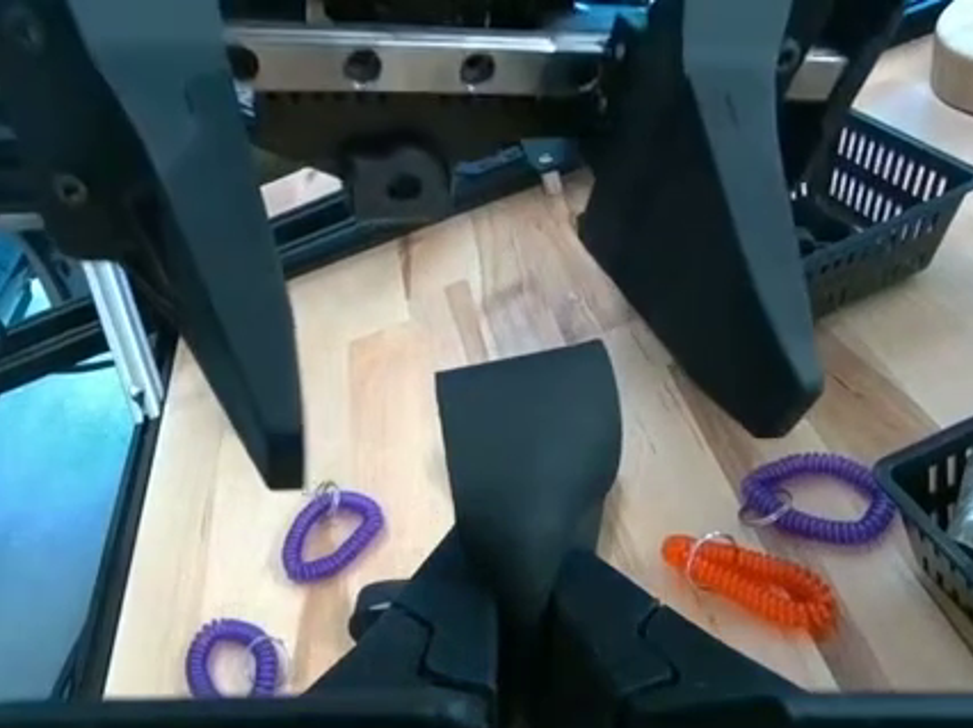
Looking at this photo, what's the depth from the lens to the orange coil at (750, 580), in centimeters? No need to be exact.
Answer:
around 28 cm
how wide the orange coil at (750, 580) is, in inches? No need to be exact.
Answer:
around 1 in
